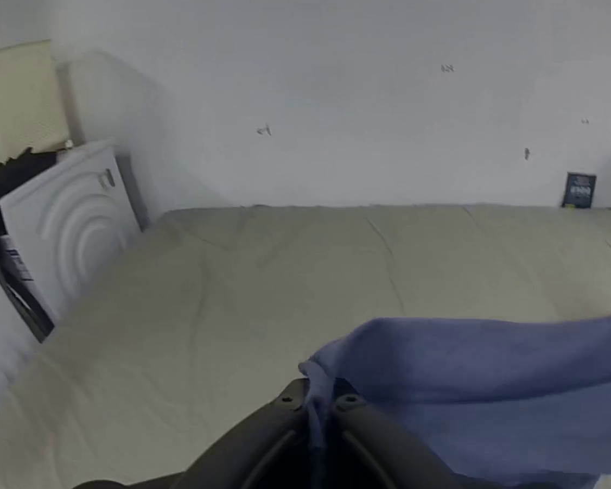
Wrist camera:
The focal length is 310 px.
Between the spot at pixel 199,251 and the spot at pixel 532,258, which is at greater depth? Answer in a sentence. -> The spot at pixel 199,251 lies farther out.
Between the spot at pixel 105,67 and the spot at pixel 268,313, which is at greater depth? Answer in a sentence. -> The spot at pixel 105,67 lies farther out.
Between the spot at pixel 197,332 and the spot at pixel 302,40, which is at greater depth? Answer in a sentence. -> The spot at pixel 302,40 lies farther out.
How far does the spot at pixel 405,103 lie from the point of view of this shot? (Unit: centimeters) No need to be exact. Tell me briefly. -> Approximately 92 cm.
